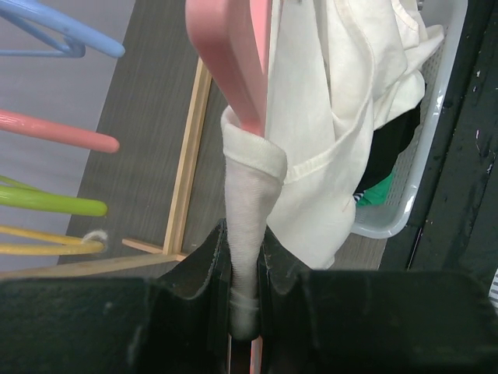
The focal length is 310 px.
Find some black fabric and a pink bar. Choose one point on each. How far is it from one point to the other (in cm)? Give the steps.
Black fabric: pixel (391, 139), depth ≈ 38.4 cm
Pink bar: pixel (12, 122), depth ≈ 18.3 cm
Offset in the image plane ≈ 32.4 cm
Depth offset = 38.4 − 18.3 = 20.1 cm
Total distance = √(offset in the image plane² + depth offset²) = √(32.4² + 20.1²) = 38.1 cm
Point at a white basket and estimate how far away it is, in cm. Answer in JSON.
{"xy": [381, 221], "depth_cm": 40.7}
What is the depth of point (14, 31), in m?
0.561
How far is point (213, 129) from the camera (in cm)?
62.7
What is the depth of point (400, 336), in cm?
3.0
